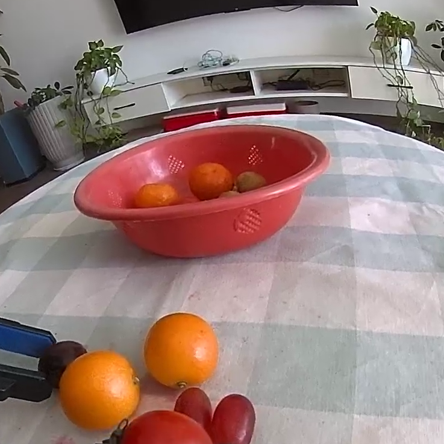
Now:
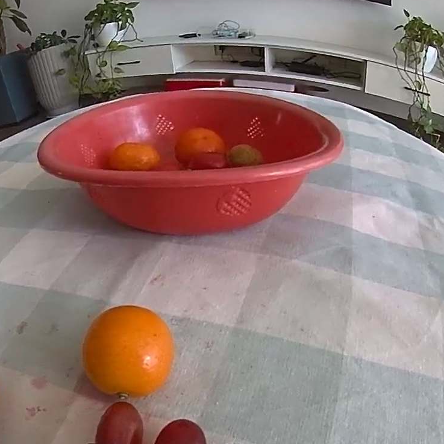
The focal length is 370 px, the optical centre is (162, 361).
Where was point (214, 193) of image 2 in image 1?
[229, 216]
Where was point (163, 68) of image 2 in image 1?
[158, 107]
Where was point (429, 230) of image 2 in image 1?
[419, 216]
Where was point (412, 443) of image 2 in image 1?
[425, 390]
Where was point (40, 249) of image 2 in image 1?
[87, 285]
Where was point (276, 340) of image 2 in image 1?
[299, 327]
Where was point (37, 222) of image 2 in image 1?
[78, 262]
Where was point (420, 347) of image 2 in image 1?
[421, 314]
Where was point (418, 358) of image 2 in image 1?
[420, 323]
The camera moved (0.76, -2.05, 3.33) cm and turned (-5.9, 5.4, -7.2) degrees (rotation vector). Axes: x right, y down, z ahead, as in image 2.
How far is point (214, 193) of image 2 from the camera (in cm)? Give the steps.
Same point in image 1: (229, 216)
Lens distortion: too large to triangulate
Depth: about 16.4 cm
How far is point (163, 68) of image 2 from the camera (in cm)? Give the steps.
Same point in image 1: (158, 107)
Lens distortion: too large to triangulate
Depth: about 151.7 cm
